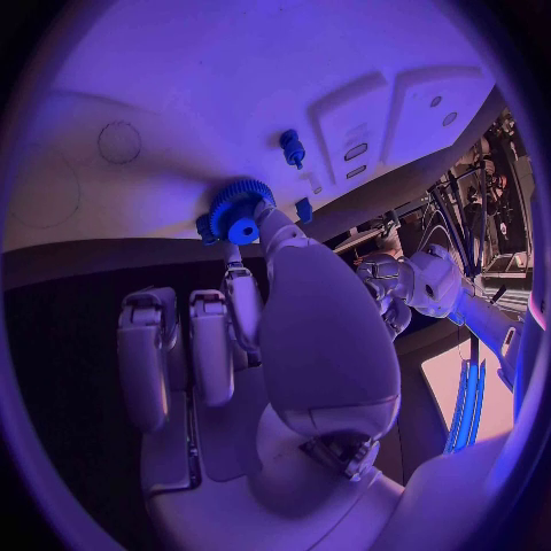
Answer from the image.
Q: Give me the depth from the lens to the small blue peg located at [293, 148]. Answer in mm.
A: ~85 millimetres
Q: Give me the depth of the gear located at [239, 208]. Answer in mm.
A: ~119 millimetres
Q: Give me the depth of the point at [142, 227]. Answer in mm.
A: ~106 millimetres
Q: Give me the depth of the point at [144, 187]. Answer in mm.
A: ~74 millimetres
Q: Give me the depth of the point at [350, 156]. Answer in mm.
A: ~114 millimetres
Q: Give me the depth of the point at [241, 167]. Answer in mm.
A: ~101 millimetres
